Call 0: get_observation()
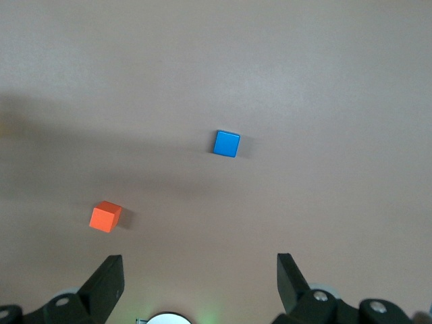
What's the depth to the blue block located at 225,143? Maybe 56.9 cm.
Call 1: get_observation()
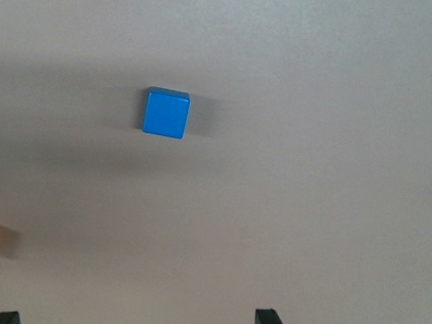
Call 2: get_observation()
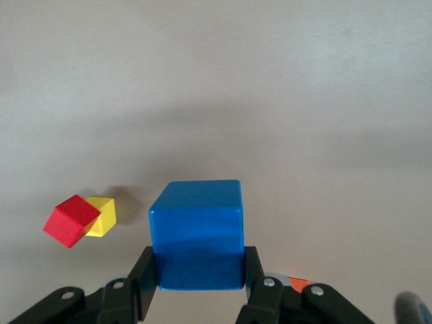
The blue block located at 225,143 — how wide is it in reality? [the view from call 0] Maybe 5.3 cm.
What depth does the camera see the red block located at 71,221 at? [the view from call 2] Close to 37.4 cm.
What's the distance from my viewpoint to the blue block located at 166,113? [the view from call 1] Estimated at 47.5 cm.
